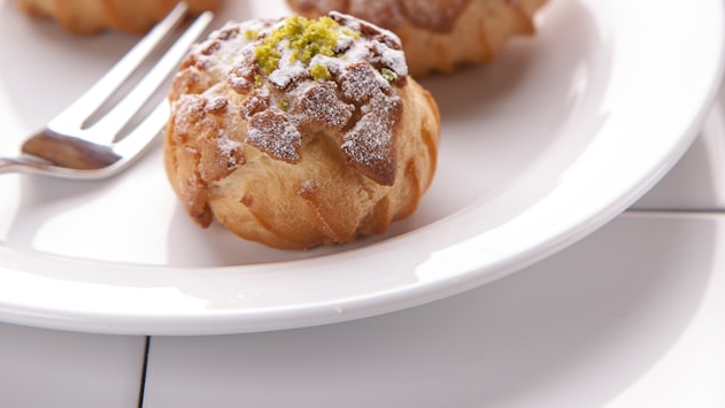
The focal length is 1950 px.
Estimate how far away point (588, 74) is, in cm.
44.0
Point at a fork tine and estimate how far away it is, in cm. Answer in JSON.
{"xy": [118, 74], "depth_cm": 43.1}
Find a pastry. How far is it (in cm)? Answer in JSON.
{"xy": [300, 130], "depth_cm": 37.7}
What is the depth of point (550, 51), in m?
0.45
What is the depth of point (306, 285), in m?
0.37
